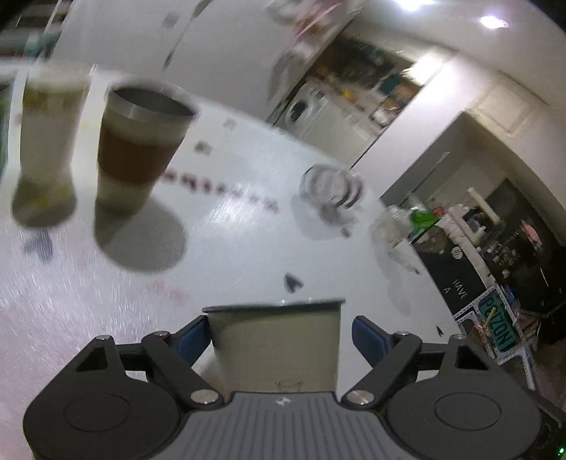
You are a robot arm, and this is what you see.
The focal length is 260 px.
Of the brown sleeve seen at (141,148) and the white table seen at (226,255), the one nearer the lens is the brown sleeve.
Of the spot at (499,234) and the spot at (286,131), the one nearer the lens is the spot at (499,234).
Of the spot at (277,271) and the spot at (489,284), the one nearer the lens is the spot at (277,271).
